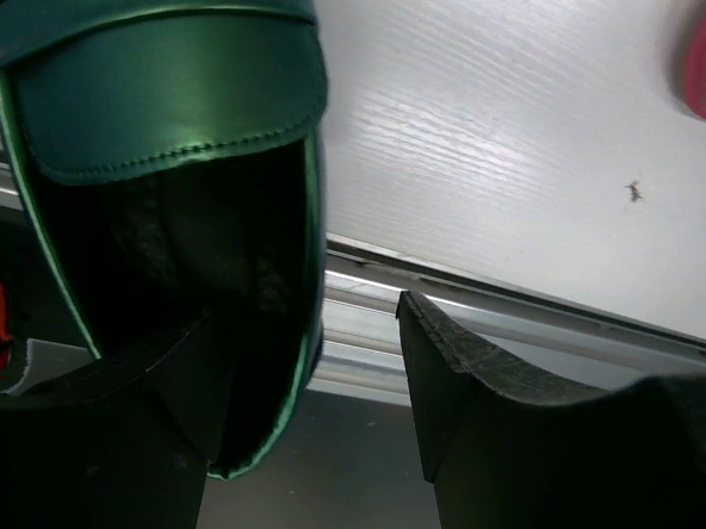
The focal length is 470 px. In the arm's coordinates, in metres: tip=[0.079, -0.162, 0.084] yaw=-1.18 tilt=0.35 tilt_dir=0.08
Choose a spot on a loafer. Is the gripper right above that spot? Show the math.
Loafer: pixel (156, 76)
Spot straight below the gripper: (319, 300)
Offset right in the image ≈ -0.034 m
Offset up in the image ≈ 0.071 m
Image right, in the arm's axes = (cos(yaw), sin(yaw)) = (cos(-1.18), sin(-1.18)) = (0.381, -0.925)
Image up, in the arm's axes = (-sin(yaw), cos(yaw)) = (0.925, 0.381)
Move = offset right × image right + offset up × image up = -0.034 × (0.381, -0.925) + 0.071 × (0.925, 0.381) = (0.053, 0.059) m
Target = tip + move = (0.079, -0.162) + (0.053, 0.059) = (0.132, -0.103) m
Length of the move = √(0.053² + 0.059²) = 0.079 m
Lined up (within 0.02 m)? 0.079 ≥ 0.02, so no
